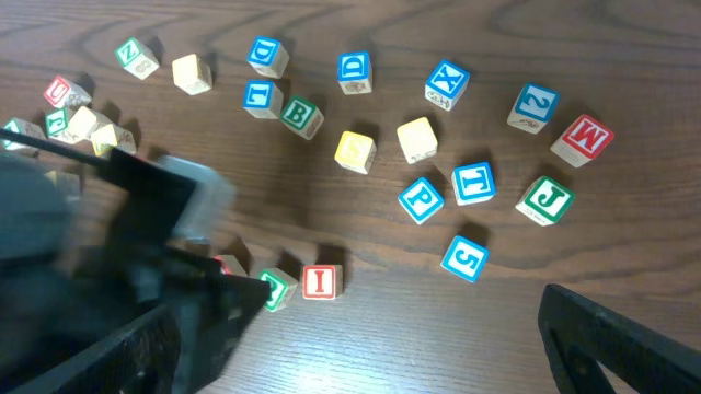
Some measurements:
For a viewer looking at a mirror reflection of this photo, which item sits on the left-hand side, the blue-framed cube seen at (466, 256) or the block seen at (581, 143)?
The block
Which side should I shove the blue-framed cube seen at (466, 256) from, left or right, so it slides out of the frame across the closer side edge?
Left
